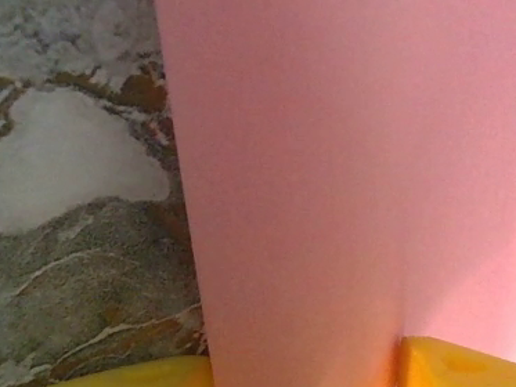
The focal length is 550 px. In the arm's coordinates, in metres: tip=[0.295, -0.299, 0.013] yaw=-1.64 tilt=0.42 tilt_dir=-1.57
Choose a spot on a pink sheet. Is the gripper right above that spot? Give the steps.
Pink sheet: pixel (407, 14)
Going straight down, the gripper lands at: (293, 367)
Gap right in the image ≈ 0.016 m
Gap up in the image ≈ 0.058 m
Image right, in the arm's axes = (cos(yaw), sin(yaw)) = (cos(-1.64), sin(-1.64)) = (-0.069, -0.998)
Image up, in the arm's axes = (-sin(yaw), cos(yaw)) = (0.998, -0.069)
Move = gap right · image right + gap up · image up = 0.016 · (-0.069, -0.998) + 0.058 · (0.998, -0.069) = (0.057, -0.020) m
New position = tip + move = (0.295, -0.299) + (0.057, -0.020) = (0.352, -0.319) m
Length of the move = √(0.057² + (-0.020)²) = 0.060 m
Lined up (within 0.02 m)? 0.060 ≥ 0.02, so no
